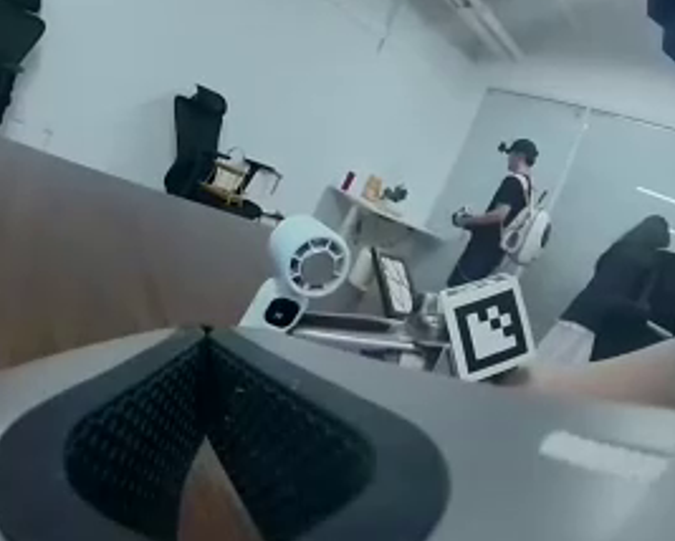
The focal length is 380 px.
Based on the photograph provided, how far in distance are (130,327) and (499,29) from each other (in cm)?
394.7

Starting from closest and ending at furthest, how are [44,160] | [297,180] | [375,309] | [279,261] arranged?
[279,261] → [44,160] → [375,309] → [297,180]

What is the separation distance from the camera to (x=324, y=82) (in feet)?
9.609

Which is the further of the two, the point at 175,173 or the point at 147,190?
the point at 175,173

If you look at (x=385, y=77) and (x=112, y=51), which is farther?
(x=385, y=77)

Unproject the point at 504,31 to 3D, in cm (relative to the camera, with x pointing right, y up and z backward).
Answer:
(170.5, 204.8, -318.5)

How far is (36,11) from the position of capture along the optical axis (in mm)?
1344

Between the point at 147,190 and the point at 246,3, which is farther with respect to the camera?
the point at 246,3

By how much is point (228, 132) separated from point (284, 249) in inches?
103.36

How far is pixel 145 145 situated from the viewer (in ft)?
7.580

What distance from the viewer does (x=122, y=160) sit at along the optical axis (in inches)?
89.43

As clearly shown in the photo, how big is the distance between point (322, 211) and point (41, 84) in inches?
102.29

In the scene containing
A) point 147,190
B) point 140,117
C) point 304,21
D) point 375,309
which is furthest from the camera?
point 304,21

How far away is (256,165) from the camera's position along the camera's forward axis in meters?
2.529

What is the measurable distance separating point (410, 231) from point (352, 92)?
155.2 cm

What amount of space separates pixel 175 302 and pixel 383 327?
0.777 ft

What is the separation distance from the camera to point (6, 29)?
126.3 centimetres

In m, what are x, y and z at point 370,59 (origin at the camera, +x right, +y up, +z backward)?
(0.383, 1.802, -3.106)

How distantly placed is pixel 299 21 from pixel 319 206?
64.72 inches

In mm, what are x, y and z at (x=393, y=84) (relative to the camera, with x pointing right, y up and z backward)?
(599, 1676, -3395)

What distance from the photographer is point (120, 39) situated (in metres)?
1.823

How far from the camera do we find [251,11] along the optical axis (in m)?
2.259

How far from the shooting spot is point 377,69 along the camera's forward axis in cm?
320.7
